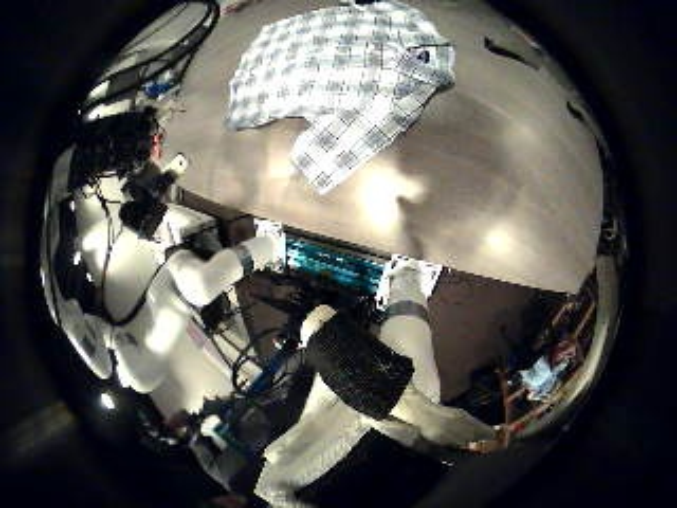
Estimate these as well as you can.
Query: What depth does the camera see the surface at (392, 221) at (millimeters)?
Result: Maybe 282 millimeters.
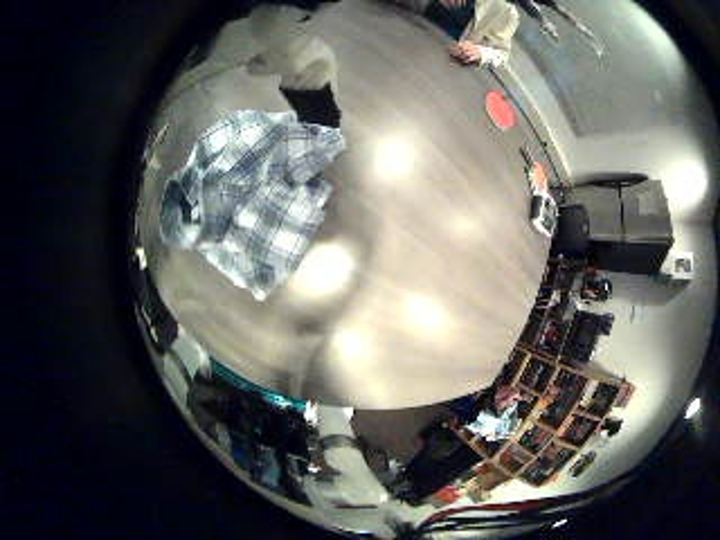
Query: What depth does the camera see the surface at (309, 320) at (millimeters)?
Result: Maybe 237 millimeters.
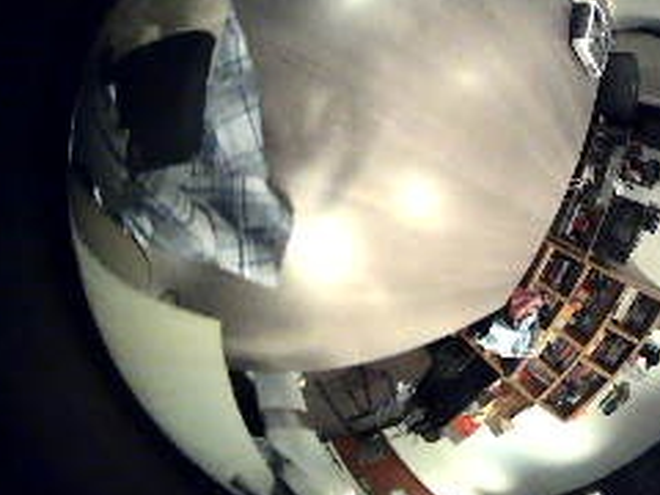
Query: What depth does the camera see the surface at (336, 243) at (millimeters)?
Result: Maybe 234 millimeters.
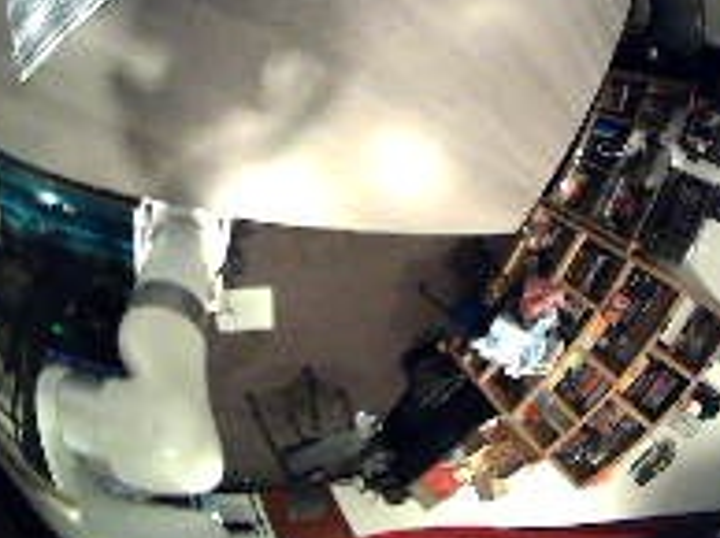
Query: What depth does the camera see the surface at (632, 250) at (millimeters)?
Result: Maybe 1211 millimeters.
